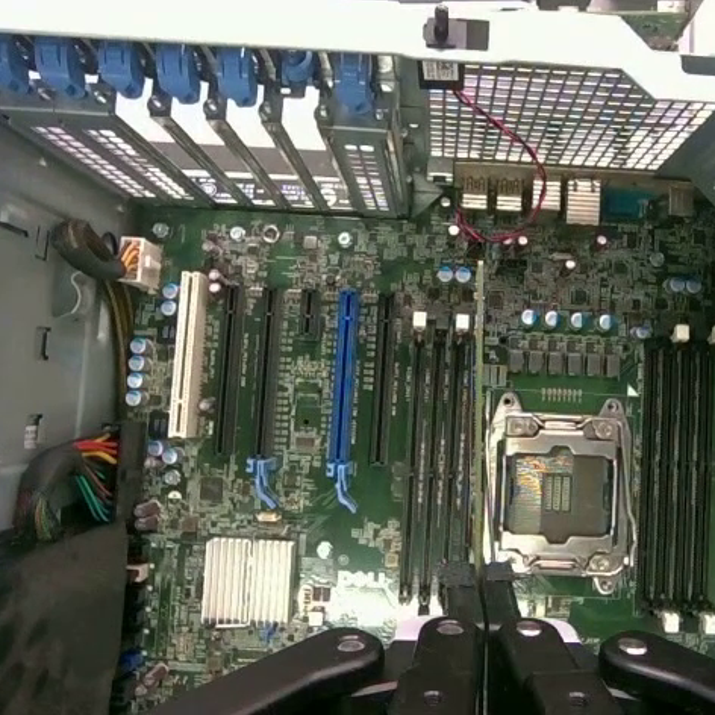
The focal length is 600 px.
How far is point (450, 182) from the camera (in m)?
0.302
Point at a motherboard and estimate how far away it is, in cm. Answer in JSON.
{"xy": [379, 403], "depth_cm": 31.3}
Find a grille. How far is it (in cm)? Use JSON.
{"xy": [585, 117], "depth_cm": 24.0}
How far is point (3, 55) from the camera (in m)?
0.201
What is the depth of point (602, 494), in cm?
31.4
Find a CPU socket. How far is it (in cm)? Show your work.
Pixel: (561, 517)
Endpoints: (555, 574), (566, 415)
Apparent size = √((566 - 555)² + (574 - 415)²) = 159 px
Actual size ≈ 8.2 cm
Depth = focal length × actual size / apparent size = 600 × 8.2 / 159 = 30.9 cm
